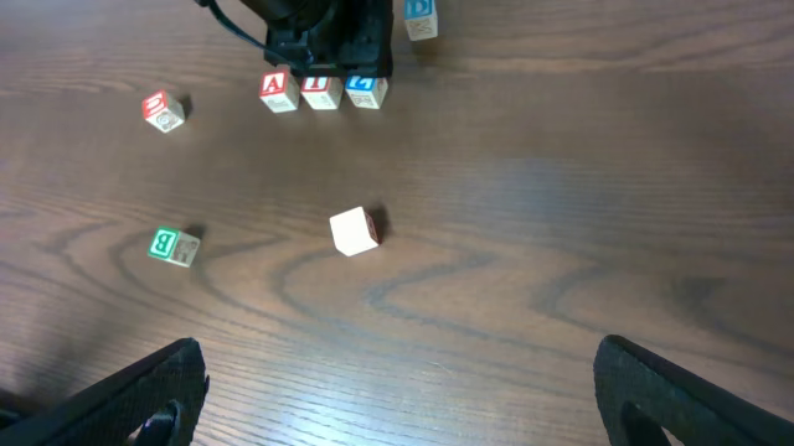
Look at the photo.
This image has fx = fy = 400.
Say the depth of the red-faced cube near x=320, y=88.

That's 401 mm.

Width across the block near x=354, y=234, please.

About 36 mm.

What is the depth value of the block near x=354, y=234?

Around 340 mm.

